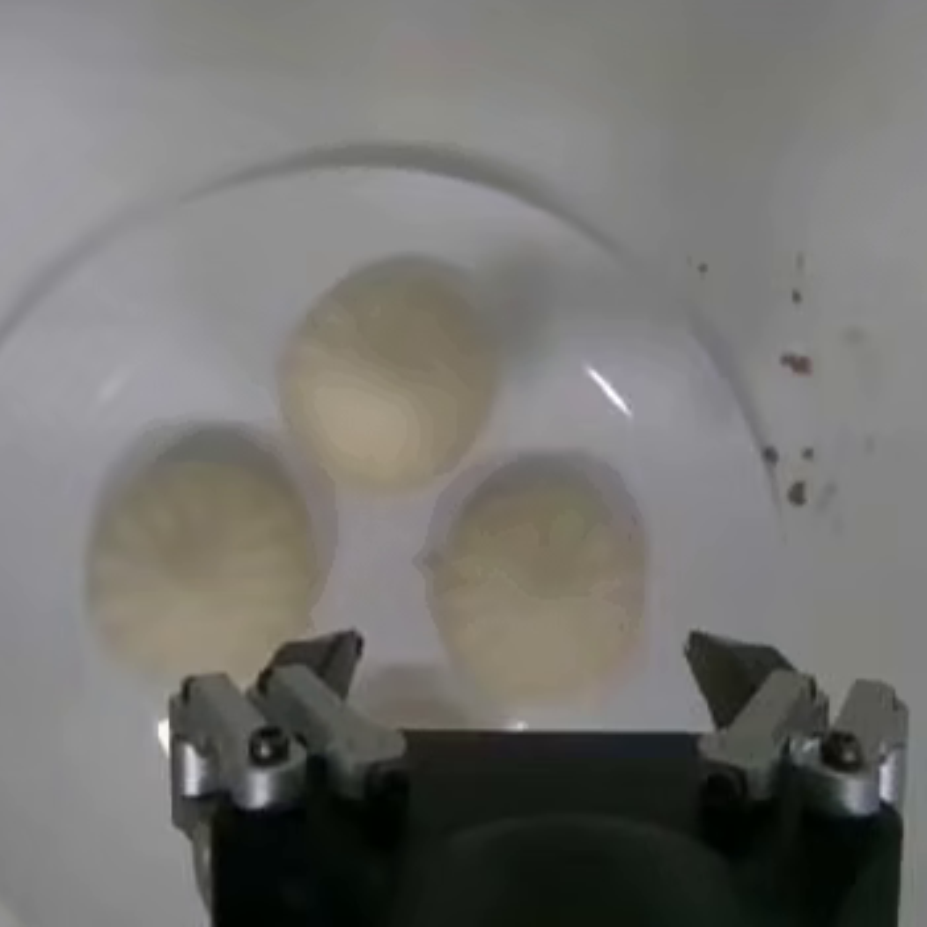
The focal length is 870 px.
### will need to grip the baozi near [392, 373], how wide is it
Around 84 millimetres

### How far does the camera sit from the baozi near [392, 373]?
Around 335 millimetres

